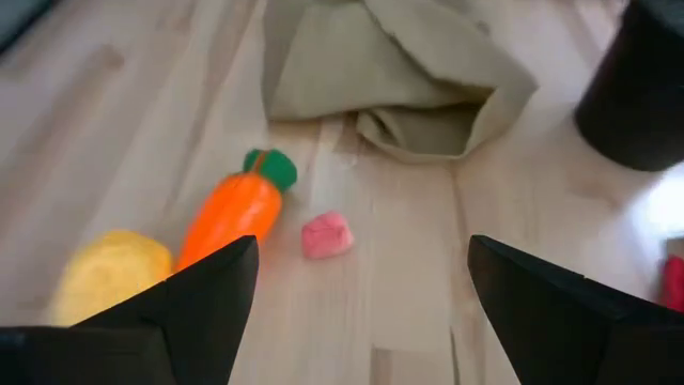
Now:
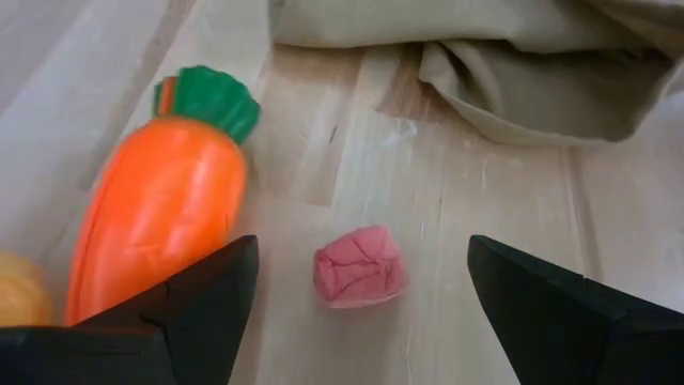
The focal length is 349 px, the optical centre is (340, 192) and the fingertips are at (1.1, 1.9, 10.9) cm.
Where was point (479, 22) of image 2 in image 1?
[385, 97]
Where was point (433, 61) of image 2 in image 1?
[363, 121]
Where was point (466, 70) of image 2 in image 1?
[383, 124]
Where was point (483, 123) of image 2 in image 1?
[396, 153]
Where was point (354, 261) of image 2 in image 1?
[322, 228]
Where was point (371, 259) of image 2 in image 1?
[331, 227]
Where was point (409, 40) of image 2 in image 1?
[347, 110]
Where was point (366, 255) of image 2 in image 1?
[328, 225]
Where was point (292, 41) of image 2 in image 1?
[280, 118]
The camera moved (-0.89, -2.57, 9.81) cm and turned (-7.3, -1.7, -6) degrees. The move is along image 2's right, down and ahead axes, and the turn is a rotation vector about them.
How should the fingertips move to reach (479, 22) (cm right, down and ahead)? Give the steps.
Same point in image 1: (385, 97)
Lens distortion: small
With the camera's turn undone = (385, 97) rotated by (7.3, 1.7, 6) degrees = (410, 53)
Parallax in x = 410 - 479 = -69 px
Pixels from centre = 410 - 340 = 70 px
Depth = (focal length * move right - pixels from centre * move ahead) / parallax = (349 * (-0.89) - 70 * 9.81) / (-69) = (-310.61 - 686.7) / (-69) = -997.31 / (-69) = 14.5 cm
Right of the camera = (x - centre x) * depth / focal length = (479 - 340) * 14.5 / 349 = 5.8 cm
Down from the camera = (y - centre y) * depth / focal length = (22 - 192) * 14.5 / 349 = -7.1 cm
From the fingertips = (right, down, depth) - fingertips = (5.8, -7.1, 14.5) - (1.1, 1.9, 10.9) = (4.7, -9.0, 3.6) cm
If I closed now, would that point be between the fingertips? no
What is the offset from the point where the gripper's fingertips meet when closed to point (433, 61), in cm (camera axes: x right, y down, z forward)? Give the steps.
Same point in image 1: (363, 121)
Lens distortion: small
With the camera's turn undone = (363, 121) rotated by (7.3, 1.7, 6) degrees = (384, 77)
Parallax in x = 384 - 433 = -49 px
Pixels from centre = 384 - 340 = 44 px
Depth = (focal length * move right - pixels from centre * move ahead) / parallax = (349 * (-0.89) - 44 * 9.81) / (-49) = (-310.61 - 431.64) / (-49) = -742.25 / (-49) = 15.1 cm
Right of the camera = (x - centre x) * depth / focal length = (433 - 340) * 15.1 / 349 = 4.0 cm
Down from the camera = (y - centre y) * depth / focal length = (61 - 192) * 15.1 / 349 = -5.7 cm
From the fingertips = (right, down, depth) - fingertips = (4.0, -5.7, 15.1) - (1.1, 1.9, 10.9) = (2.9, -7.6, 4.2) cm
If I closed now, would that point be between the fingertips? no
